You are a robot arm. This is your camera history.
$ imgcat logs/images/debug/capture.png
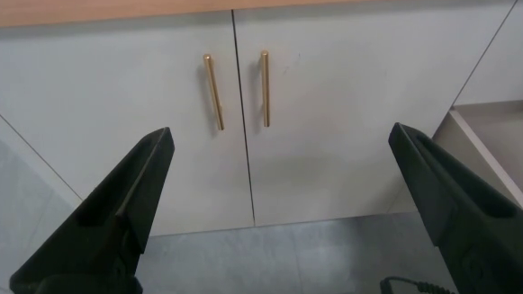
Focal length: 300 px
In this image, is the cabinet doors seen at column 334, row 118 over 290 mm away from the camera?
yes
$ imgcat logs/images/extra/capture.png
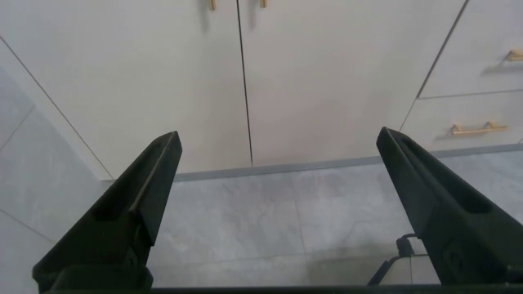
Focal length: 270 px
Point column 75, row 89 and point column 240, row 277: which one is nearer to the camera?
point column 75, row 89
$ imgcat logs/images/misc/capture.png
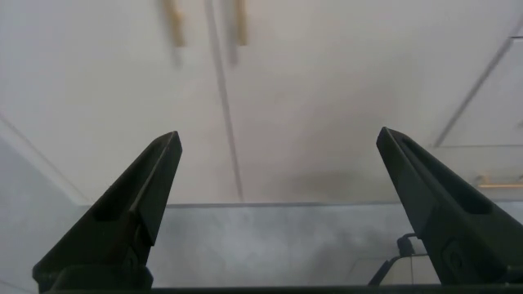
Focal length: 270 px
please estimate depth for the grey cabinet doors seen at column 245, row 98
approximately 439 mm
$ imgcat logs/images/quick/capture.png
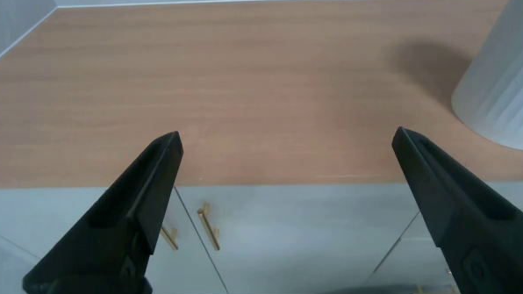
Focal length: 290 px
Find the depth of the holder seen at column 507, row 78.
approximately 357 mm
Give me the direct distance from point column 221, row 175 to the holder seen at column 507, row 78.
approximately 400 mm
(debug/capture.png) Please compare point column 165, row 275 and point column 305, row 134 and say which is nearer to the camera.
point column 305, row 134
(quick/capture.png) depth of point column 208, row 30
approximately 659 mm
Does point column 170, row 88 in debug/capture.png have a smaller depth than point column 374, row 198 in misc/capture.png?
yes
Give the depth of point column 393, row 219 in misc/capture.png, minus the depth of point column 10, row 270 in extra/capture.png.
313 mm
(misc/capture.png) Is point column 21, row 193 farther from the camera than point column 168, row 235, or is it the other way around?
point column 168, row 235
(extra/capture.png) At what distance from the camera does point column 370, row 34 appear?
approximately 508 mm
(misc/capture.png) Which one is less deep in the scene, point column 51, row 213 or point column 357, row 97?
point column 357, row 97
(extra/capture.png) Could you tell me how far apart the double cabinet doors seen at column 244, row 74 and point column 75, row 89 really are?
approximately 352 mm
